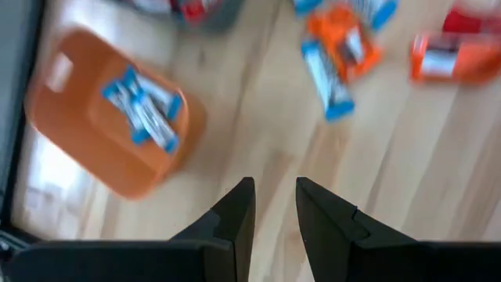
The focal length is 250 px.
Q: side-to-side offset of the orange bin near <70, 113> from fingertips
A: left 10.6 in
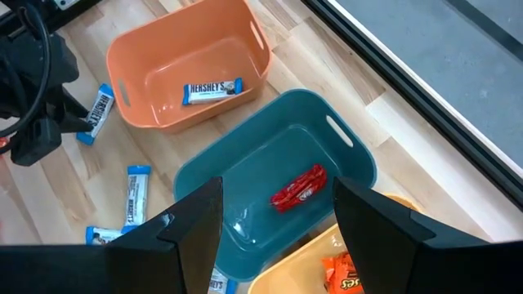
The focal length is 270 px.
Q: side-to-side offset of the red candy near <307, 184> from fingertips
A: right 2.0 in
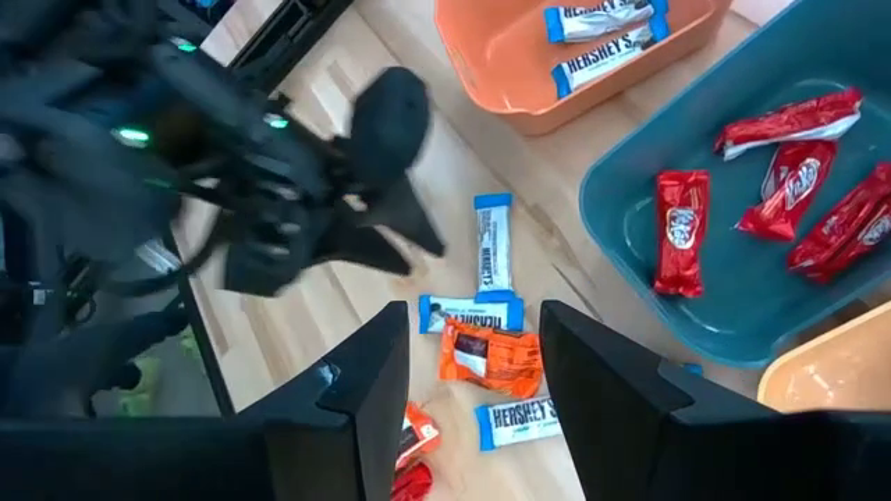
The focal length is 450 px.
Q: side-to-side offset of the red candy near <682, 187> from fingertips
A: right 6.1 in
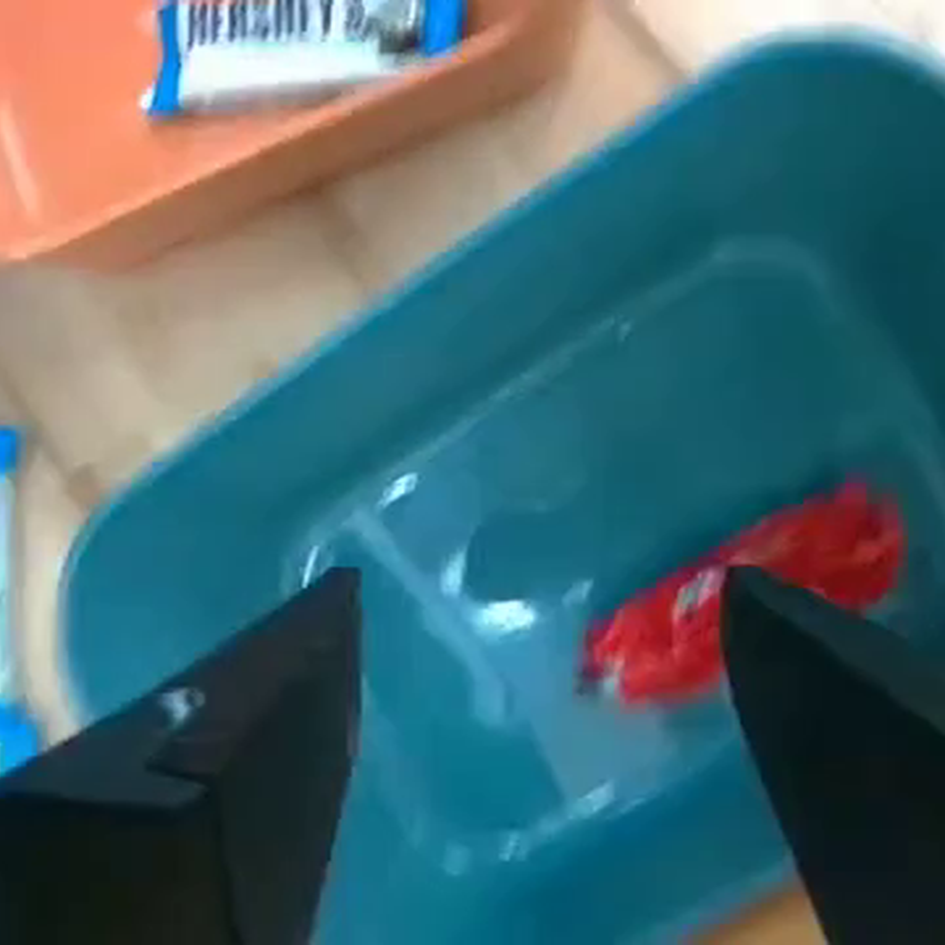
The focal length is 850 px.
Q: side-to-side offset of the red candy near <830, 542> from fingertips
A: right 2.9 in
